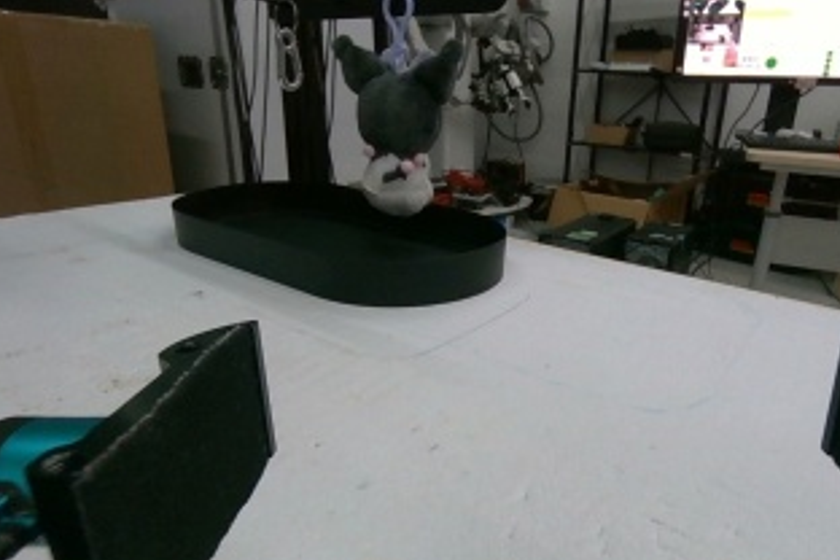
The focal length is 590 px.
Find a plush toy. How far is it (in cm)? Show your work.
Position in the image: (402, 98)
Edges: (390, 213), (397, 71)
Size in the image = √((397 − 390)² + (213 − 71)²) = 142 px
Actual size ≈ 10.3 cm
Distance from the camera = focal length × actual size / size in the image = 590 × 10.3 / 142 = 42.8 cm
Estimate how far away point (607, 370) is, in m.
0.29
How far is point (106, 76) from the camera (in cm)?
150.0
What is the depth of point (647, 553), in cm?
17.9
